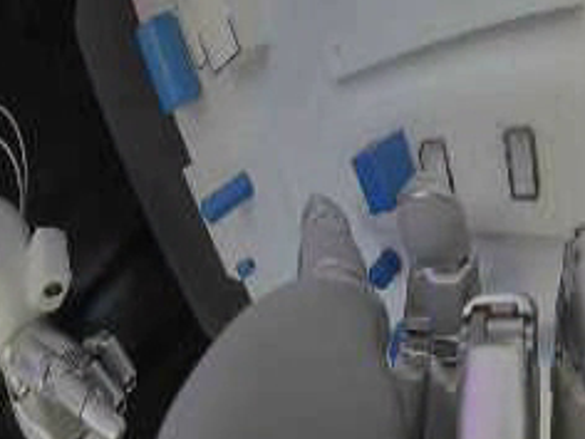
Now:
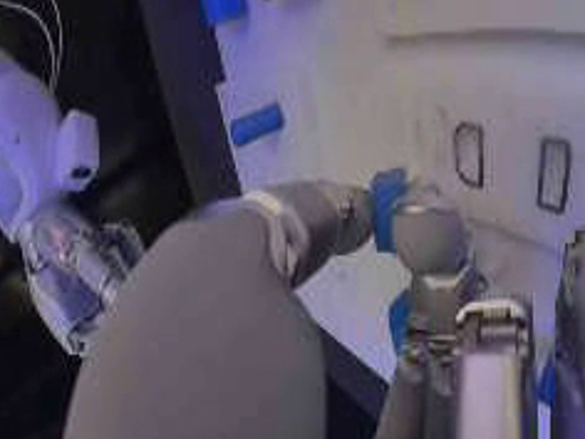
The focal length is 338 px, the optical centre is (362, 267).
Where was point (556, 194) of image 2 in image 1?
[527, 182]
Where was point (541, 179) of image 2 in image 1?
[510, 172]
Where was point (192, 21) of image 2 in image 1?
[150, 112]
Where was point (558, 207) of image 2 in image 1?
[532, 194]
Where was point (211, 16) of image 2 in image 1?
[168, 103]
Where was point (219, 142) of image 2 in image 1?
[195, 225]
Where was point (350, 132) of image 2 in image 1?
[318, 182]
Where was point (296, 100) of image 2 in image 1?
[260, 164]
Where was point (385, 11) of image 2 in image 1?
[330, 54]
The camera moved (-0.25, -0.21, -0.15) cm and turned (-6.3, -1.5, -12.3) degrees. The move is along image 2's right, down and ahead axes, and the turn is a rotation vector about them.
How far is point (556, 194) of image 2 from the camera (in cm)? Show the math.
Same point in image 1: (527, 182)
Lens distortion: too large to triangulate
Estimated depth: about 11.4 cm
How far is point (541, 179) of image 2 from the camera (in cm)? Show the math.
Same point in image 1: (510, 172)
Lens distortion: too large to triangulate
Estimated depth: about 11.7 cm
